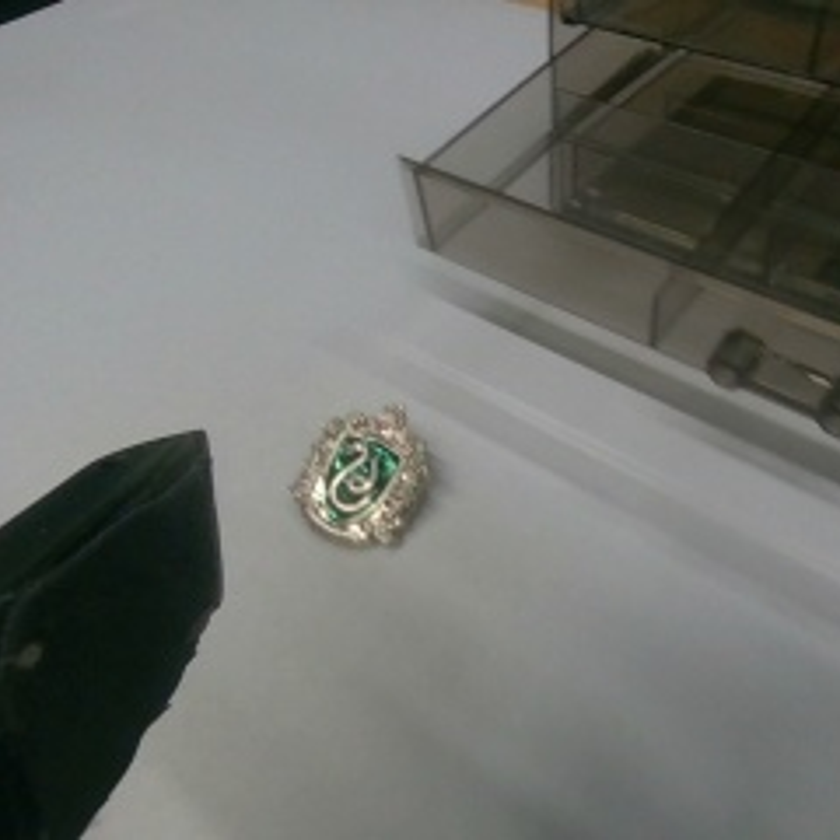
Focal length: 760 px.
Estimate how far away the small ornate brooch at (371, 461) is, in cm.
20.2
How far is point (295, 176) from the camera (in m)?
0.316
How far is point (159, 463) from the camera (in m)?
0.077
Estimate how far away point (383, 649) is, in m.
0.176
